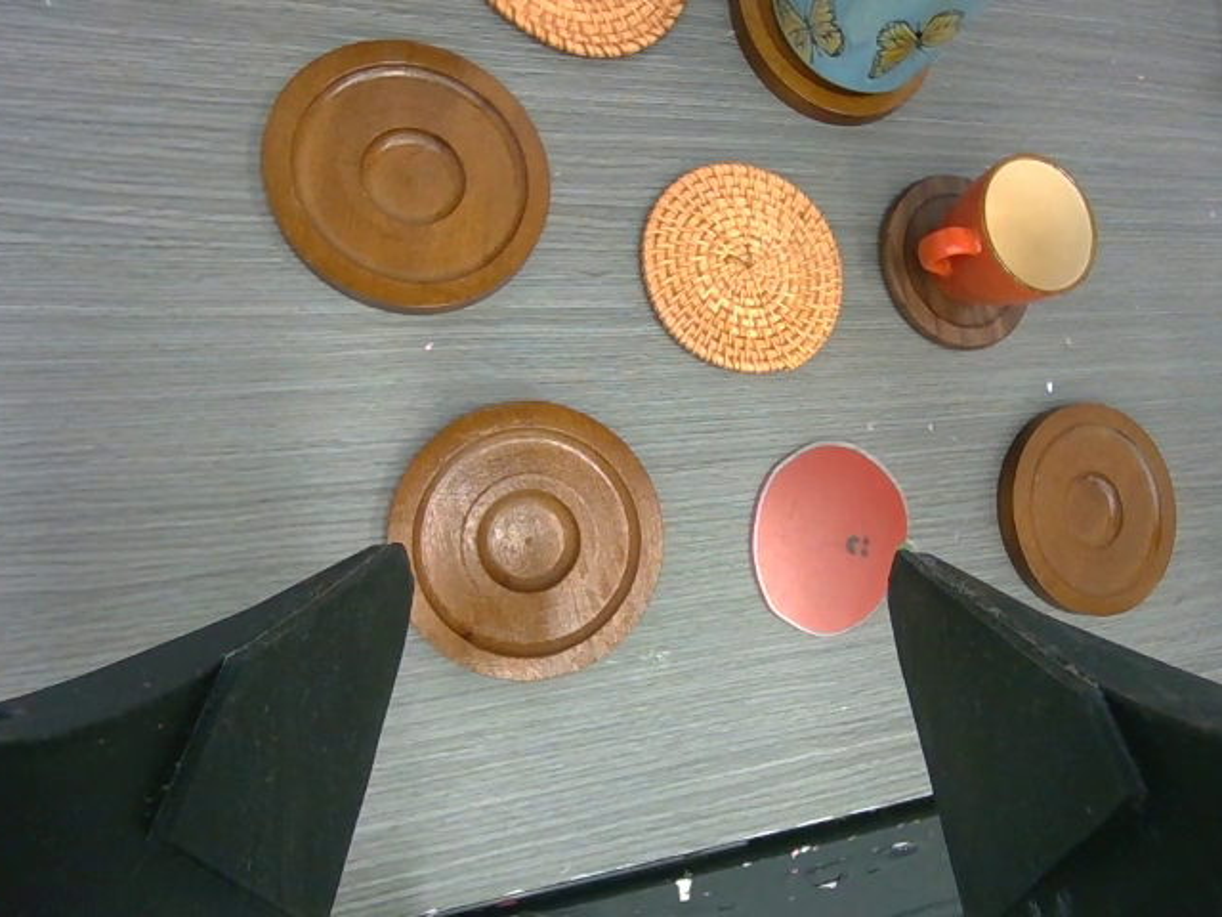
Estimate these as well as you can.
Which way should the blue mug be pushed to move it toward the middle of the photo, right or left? left
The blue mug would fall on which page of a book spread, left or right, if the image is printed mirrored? left
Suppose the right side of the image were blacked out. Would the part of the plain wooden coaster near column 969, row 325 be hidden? yes
